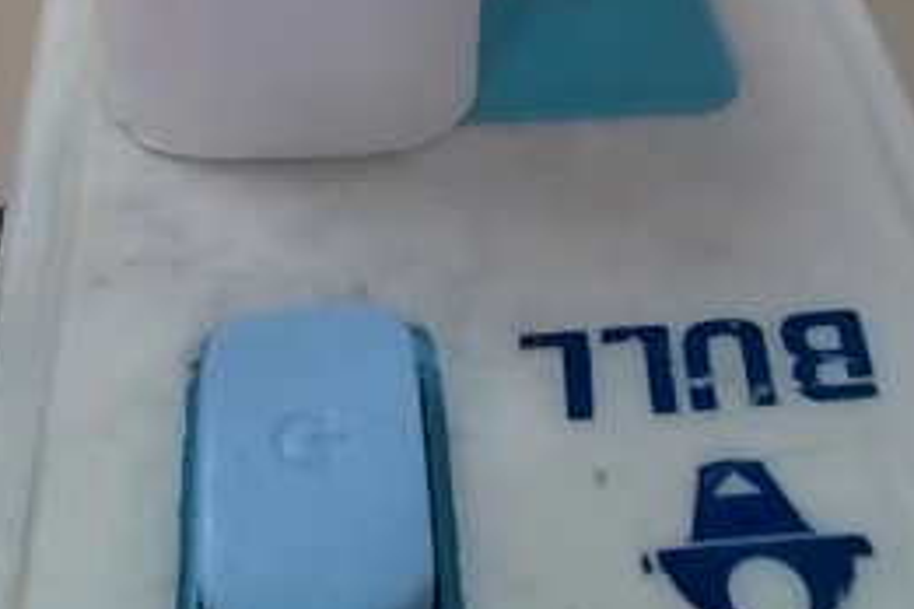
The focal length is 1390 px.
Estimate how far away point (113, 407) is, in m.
0.070
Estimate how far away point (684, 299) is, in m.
0.074
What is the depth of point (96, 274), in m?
0.076
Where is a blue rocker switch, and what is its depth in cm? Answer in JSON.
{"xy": [306, 488], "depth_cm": 6.5}
